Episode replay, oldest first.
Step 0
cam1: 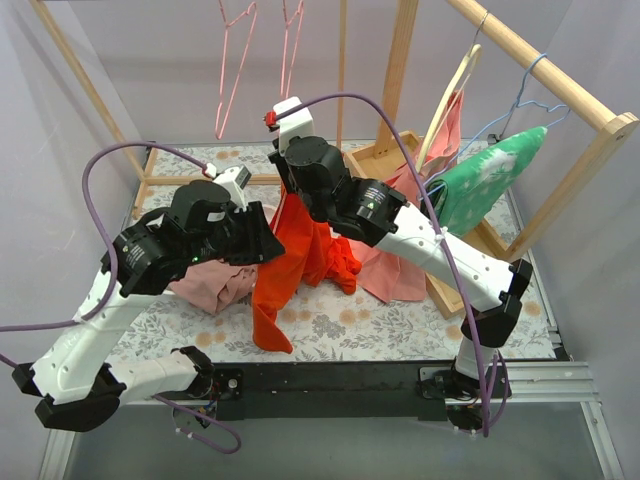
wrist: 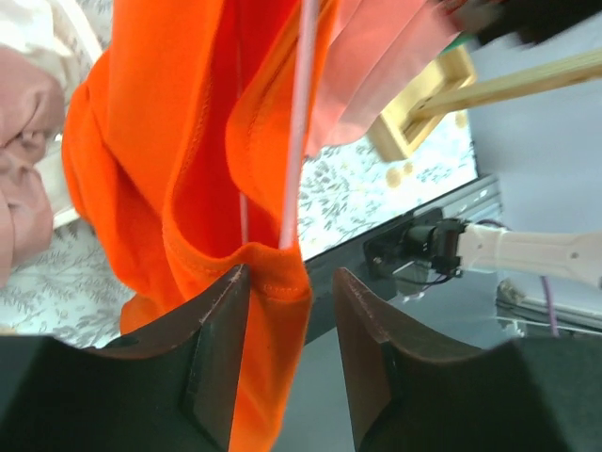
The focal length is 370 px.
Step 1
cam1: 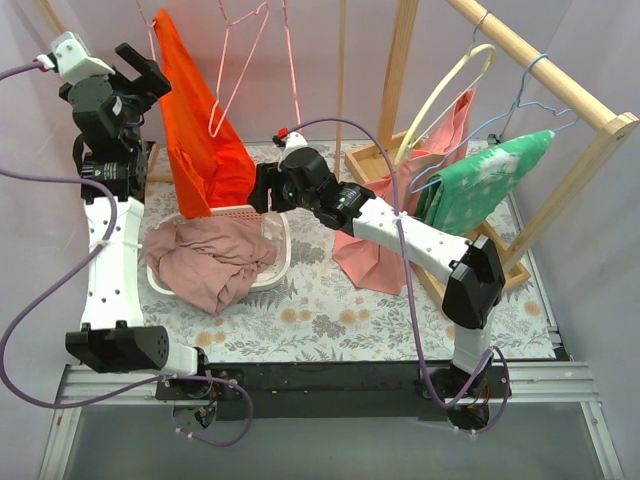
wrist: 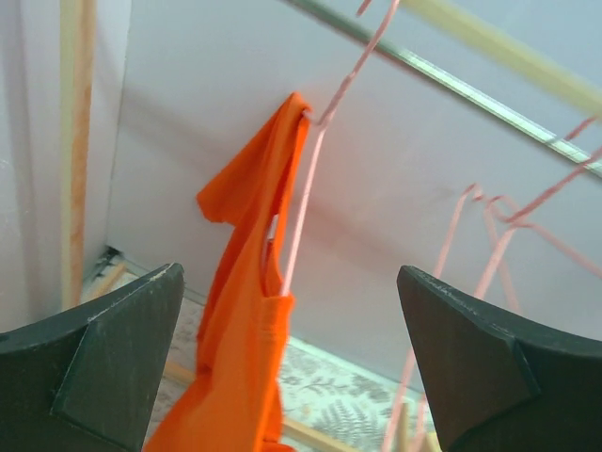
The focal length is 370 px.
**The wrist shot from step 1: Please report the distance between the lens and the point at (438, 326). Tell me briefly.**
Its depth is about 109 millimeters.

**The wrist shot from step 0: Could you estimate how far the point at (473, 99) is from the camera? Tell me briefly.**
Estimated at 533 millimeters.

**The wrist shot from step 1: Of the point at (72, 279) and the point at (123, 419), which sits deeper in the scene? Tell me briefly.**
Farther: the point at (72, 279)

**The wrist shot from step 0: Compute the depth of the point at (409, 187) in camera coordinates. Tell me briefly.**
657 millimeters from the camera.

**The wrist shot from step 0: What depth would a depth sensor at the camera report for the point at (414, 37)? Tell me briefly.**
It's about 363 millimeters away.

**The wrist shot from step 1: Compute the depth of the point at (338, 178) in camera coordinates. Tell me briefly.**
I'd estimate 524 millimeters.

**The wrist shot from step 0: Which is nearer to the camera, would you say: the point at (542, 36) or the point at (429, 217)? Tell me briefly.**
Pretty sure it's the point at (542, 36).

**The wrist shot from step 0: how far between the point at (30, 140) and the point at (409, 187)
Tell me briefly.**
I'd say 552 millimeters.

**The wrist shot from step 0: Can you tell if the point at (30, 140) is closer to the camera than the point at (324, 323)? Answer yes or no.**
yes

